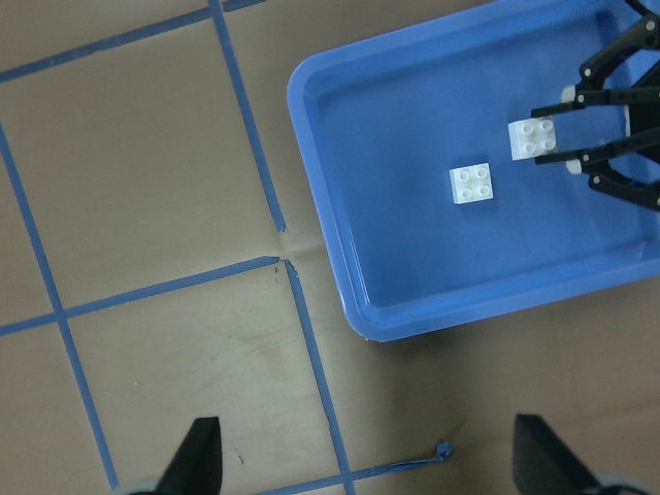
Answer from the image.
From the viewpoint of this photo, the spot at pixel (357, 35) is 443 mm away.
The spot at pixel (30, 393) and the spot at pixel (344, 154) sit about 405 mm from each other.
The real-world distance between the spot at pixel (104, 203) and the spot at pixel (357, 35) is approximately 292 mm.
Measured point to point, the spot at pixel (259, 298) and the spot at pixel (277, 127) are 167 mm apart.
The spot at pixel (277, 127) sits 455 mm from the camera.
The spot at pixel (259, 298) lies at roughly 474 mm from the camera.
